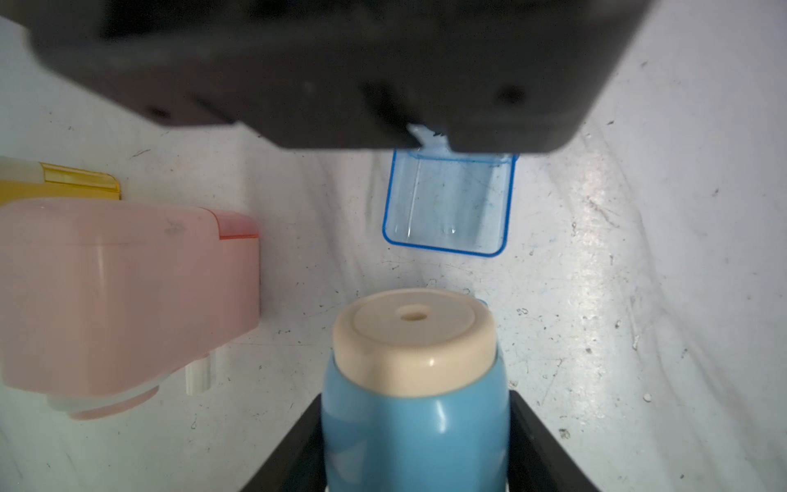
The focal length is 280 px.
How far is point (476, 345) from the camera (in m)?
0.066
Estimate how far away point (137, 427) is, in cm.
17.8
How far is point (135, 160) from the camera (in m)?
0.166
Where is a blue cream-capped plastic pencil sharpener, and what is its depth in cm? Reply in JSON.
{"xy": [415, 438], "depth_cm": 6.0}
